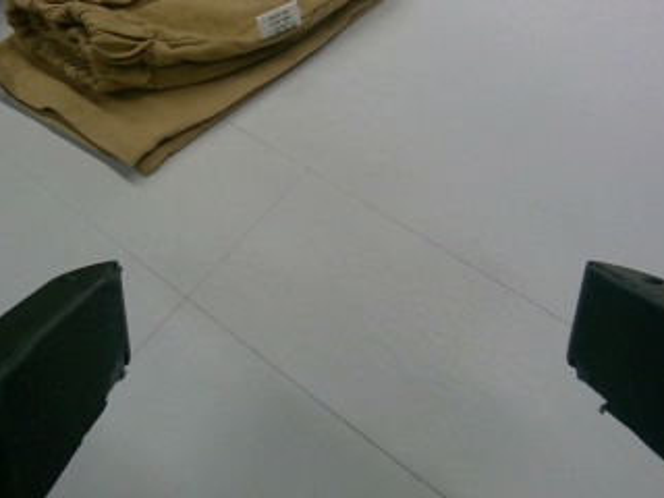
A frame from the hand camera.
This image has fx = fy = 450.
Operator: Compared with the surface at column 335, row 133, is the surface at column 245, row 297 closer to the camera? Reply YES or NO.
Robot: YES
Operator: Check whether the distance from the camera to the surface at column 432, row 214 is below 31 cm. Reply YES or NO.
Robot: YES
Operator: How far into the scene is the surface at column 445, row 187, counting from the camera?
Robot: 23.9 cm
Operator: Give me the range from the camera to the surface at column 532, row 187.
Robot: 24.2 cm
Operator: Could you figure out which of the surface at column 23, row 94 and the surface at column 374, row 366 is farther away?
Robot: the surface at column 23, row 94
